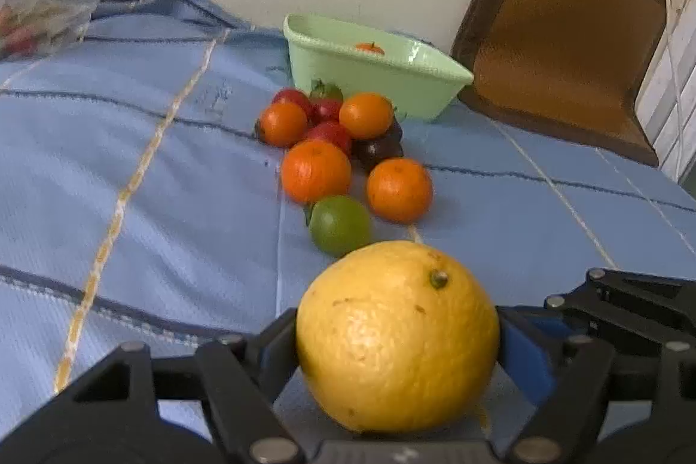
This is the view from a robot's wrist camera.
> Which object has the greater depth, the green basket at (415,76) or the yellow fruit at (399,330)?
the green basket
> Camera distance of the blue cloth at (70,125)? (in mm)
about 221 millimeters
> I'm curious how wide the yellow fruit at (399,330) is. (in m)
about 0.059 meters
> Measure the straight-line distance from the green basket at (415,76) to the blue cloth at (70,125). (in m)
about 0.271 meters
